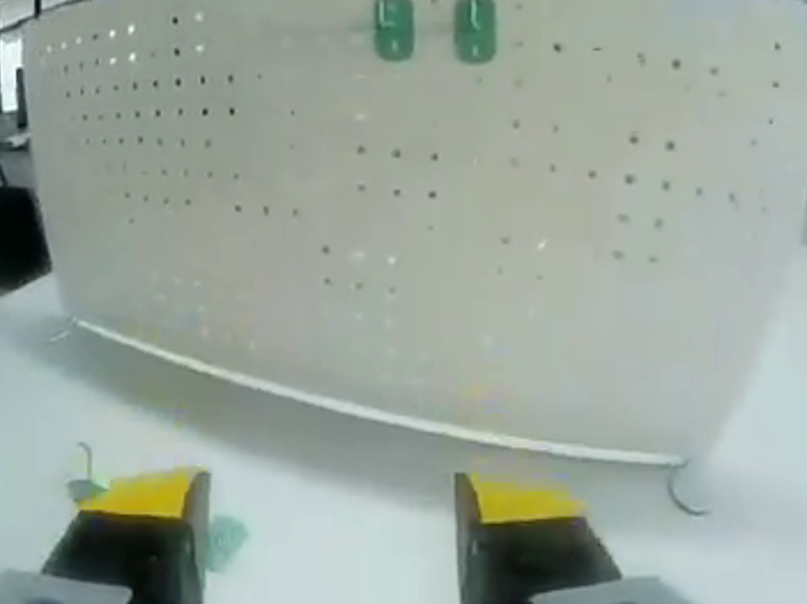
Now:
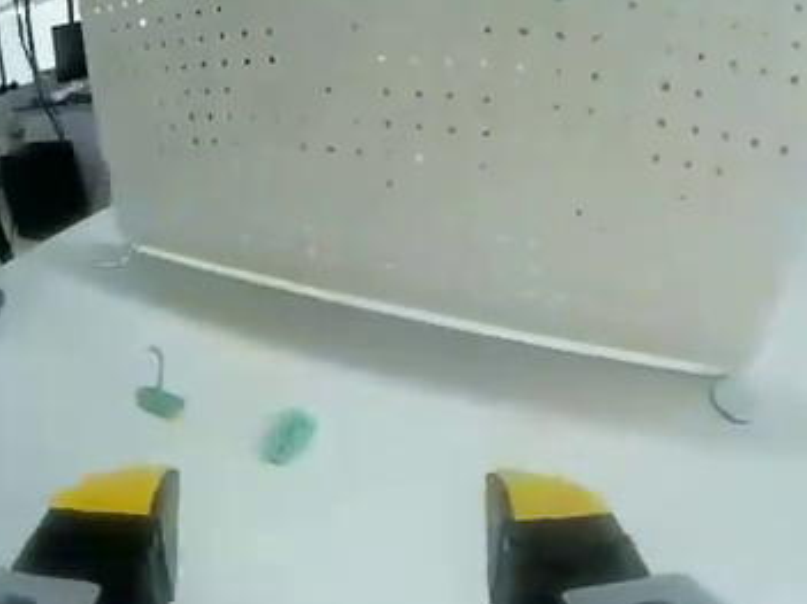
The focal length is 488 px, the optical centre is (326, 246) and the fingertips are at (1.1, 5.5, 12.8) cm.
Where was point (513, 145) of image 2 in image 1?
[464, 233]
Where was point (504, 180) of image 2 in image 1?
[454, 269]
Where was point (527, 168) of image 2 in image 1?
[477, 260]
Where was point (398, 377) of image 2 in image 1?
[339, 478]
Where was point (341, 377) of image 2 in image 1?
[279, 477]
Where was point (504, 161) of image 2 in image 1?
[454, 250]
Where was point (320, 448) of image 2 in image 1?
[255, 555]
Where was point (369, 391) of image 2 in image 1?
[307, 493]
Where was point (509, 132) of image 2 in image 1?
[460, 219]
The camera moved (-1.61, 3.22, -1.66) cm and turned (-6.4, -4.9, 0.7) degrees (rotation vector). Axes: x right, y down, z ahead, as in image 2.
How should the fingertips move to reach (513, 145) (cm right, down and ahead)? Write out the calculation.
Match in image 1: (464, 233)
Lens distortion: too large to triangulate
Estimated depth ≈ 32.9 cm
Right of the camera ≈ 13.5 cm
Down from the camera ≈ -7.3 cm
From the fingertips = (right, down, depth) − fingertips = (13.5, -7.3, 32.9) − (1.1, 5.5, 12.8) = (12.4, -12.8, 20.1) cm
If I closed now, would that point be between the fingertips? no
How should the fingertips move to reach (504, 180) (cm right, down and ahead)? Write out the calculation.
Match in image 1: (454, 269)
Lens distortion: too large to triangulate
Estimated depth ≈ 34.4 cm
Right of the camera ≈ 13.2 cm
Down from the camera ≈ -5.0 cm
From the fingertips = (right, down, depth) − fingertips = (13.2, -5.0, 34.4) − (1.1, 5.5, 12.8) = (12.1, -10.5, 21.6) cm
If I closed now, would that point be between the fingertips? no
